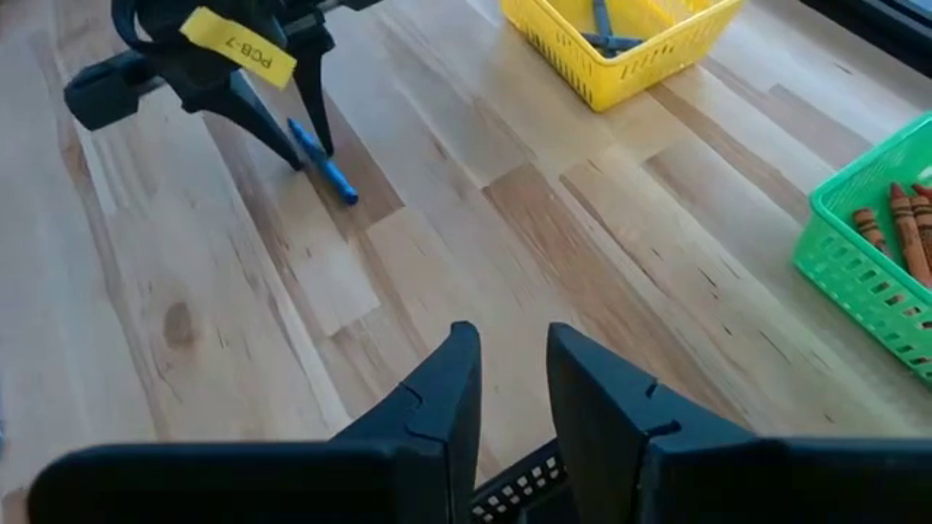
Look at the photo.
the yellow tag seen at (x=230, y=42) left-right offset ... 121 mm to the left
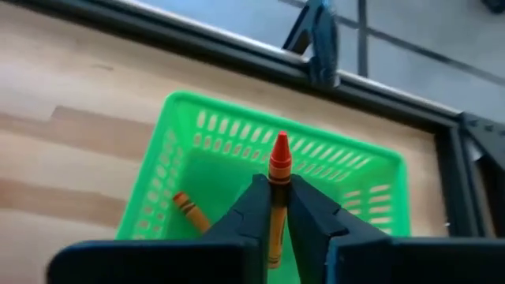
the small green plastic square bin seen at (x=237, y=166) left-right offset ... 25 mm to the left
